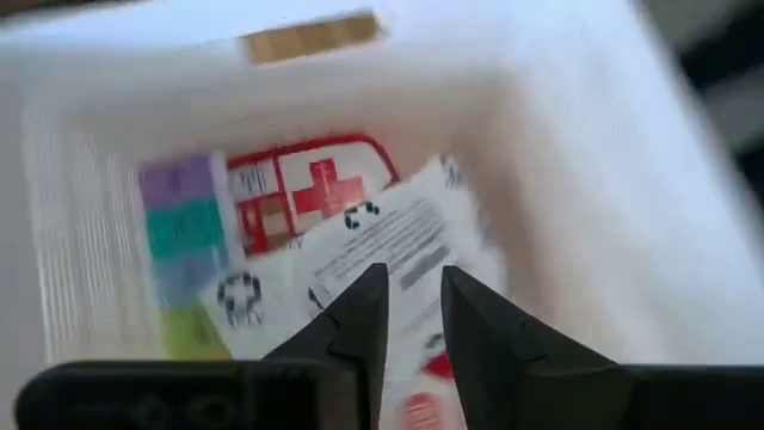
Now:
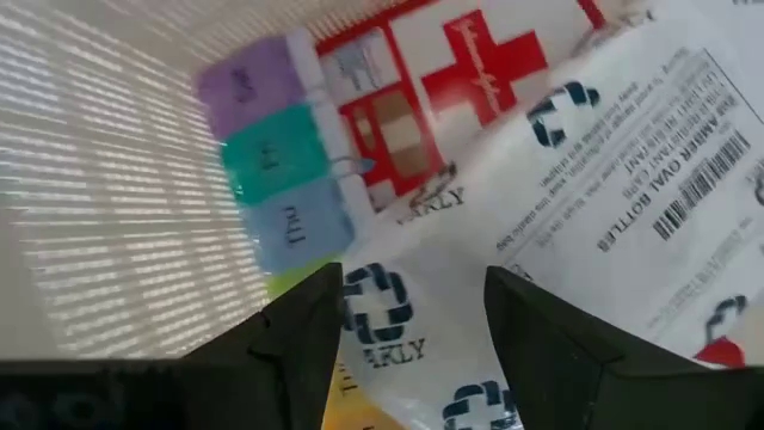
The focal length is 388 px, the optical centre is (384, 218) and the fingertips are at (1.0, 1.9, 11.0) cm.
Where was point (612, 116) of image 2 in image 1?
[385, 222]
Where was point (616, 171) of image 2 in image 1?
[382, 248]
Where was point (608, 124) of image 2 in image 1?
[382, 225]
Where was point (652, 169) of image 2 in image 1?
[400, 256]
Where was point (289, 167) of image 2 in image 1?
[194, 234]
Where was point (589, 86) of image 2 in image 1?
[375, 205]
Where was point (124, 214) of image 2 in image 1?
[83, 249]
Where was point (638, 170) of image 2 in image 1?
[394, 250]
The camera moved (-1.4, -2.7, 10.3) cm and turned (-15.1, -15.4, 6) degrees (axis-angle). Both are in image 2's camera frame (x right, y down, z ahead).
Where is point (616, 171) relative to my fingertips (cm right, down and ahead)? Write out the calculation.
Same point in image 1: (382, 248)
Lens distortion: small
Corrected for the turn = (382, 248) rotated by (15.1, 15.4, -6) degrees = (488, 138)
Disparity in x = 488 − 616 = -128 px
Pixels from centre = 488 − 384 = 104 px
Depth = (focal length × move right − pixels from centre × move ahead) ÷ disparity = (388 × (-1.4) − 104 × 10.3) ÷ (-128) = (-543.2 − 1071.2) ÷ (-128) = -1614.4 ÷ (-128) = 12.6 cm
Right of the camera = (x − centre x) × depth ÷ focal length = (616 − 384) × 12.6 ÷ 388 = 7.5 cm
Down from the camera = (y − centre y) × depth ÷ focal length = (171 − 218) × 12.6 ÷ 388 = -1.5 cm
From the fingertips = (right, down, depth) − fingertips = (7.5, -1.5, 12.6) − (1.0, 1.9, 11.0) = (6.5, -3.4, 1.6) cm
Would the fingertips close on that exact spot? no
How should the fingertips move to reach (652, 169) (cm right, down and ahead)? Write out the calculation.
Same point in image 1: (400, 256)
Lens distortion: small
Corrected for the turn = (400, 256) rotated by (15.1, 15.4, -6) degrees = (508, 144)
Disparity in x = 508 − 652 = -144 px
Pixels from centre = 508 − 384 = 124 px
Depth = (focal length × move right − pixels from centre × move ahead) ÷ disparity = (388 × (-1.4) − 124 × 10.3) ÷ (-144) = (-543.2 − 1277.2) ÷ (-144) = -1820.4 ÷ (-144) = 12.6 cm
Right of the camera = (x − centre x) × depth ÷ focal length = (652 − 384) × 12.6 ÷ 388 = 8.7 cm
Down from the camera = (y − centre y) × depth ÷ focal length = (169 − 218) × 12.6 ÷ 388 = -1.6 cm
From the fingertips = (right, down, depth) − fingertips = (8.7, -1.6, 12.6) − (1.0, 1.9, 11.0) = (7.7, -3.5, 1.6) cm
Would the fingertips close on that exact spot? no
